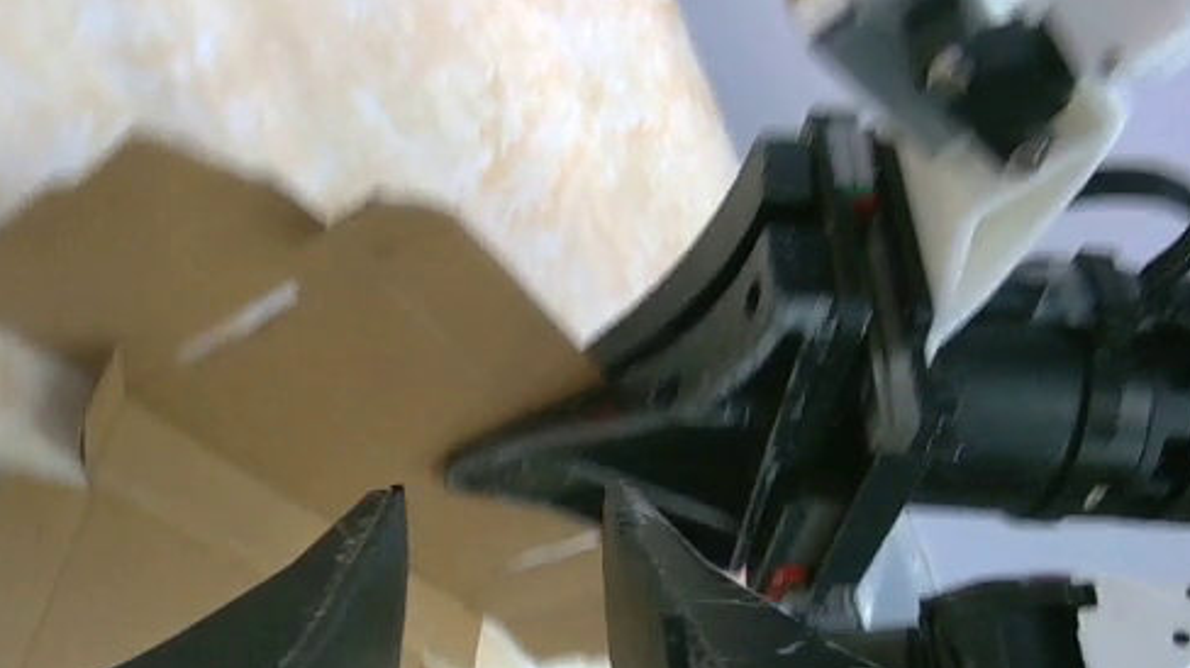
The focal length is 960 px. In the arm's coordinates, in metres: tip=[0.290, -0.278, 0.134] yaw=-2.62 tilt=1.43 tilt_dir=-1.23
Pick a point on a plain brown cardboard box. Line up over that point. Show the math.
Plain brown cardboard box: at (291, 364)
Spot straight below the gripper: (89, 622)
Gap right in the picture ≈ 0.013 m
Gap up in the picture ≈ 0.057 m
Picture right, in the arm's axes = (cos(yaw), sin(yaw)) = (cos(-2.62), sin(-2.62)) = (-0.867, -0.498)
Picture up, in the arm's axes = (-sin(yaw), cos(yaw)) = (0.498, -0.867)
Move = gap right × picture right + gap up × picture up = 0.013 × (-0.867, -0.498) + 0.057 × (0.498, -0.867) = (0.017, -0.056) m
Target = tip + move = (0.290, -0.278) + (0.017, -0.056) = (0.307, -0.334) m
Distance to move = √(0.017² + (-0.056)²) = 0.059 m
Lined up before moving (within 0.02 m)? 0.059 ≥ 0.02, so no
